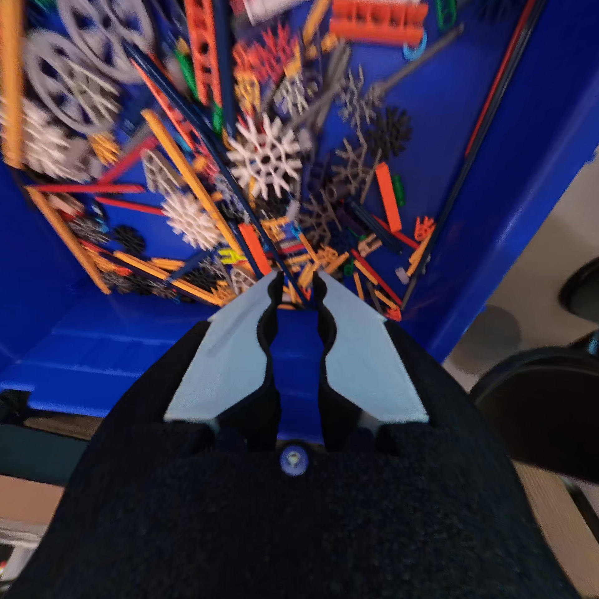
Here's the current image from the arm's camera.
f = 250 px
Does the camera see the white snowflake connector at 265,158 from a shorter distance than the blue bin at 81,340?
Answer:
Yes
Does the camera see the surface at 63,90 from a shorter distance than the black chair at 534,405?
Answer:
Yes
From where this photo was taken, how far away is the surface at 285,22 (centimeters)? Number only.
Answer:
11
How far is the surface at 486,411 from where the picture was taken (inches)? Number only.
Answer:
6
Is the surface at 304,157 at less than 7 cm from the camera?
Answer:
No
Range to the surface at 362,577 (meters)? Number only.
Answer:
0.04
